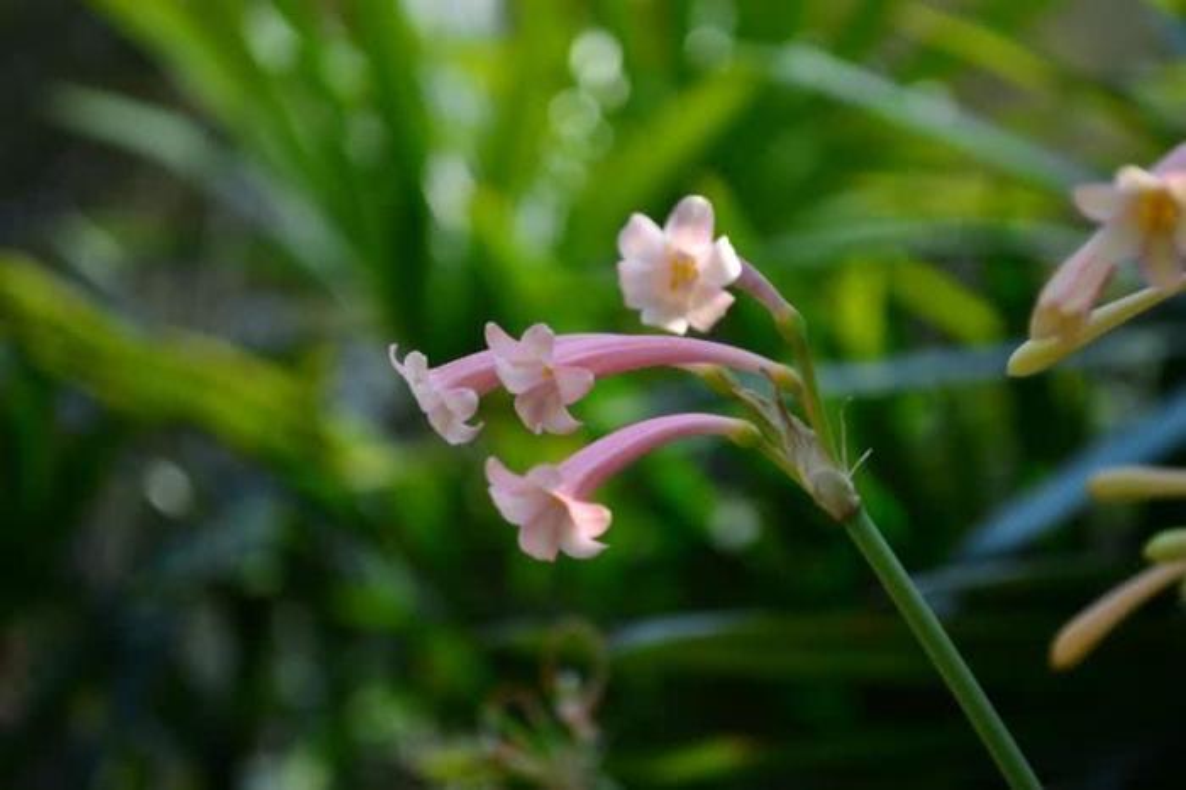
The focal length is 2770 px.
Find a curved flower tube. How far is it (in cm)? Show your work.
Position in the image: (553, 373)
Edges: (414, 390), (790, 370)
Apparent size = √((790 − 414)² + (390 − 370)²) = 377 px
Real size ≈ 4.9 cm
Depth = focal length × real size ÷ apparent size = 2770 × 4.9 ÷ 377 = 36.0 cm
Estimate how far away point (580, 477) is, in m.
0.364
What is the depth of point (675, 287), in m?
0.355
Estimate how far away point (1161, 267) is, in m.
0.323
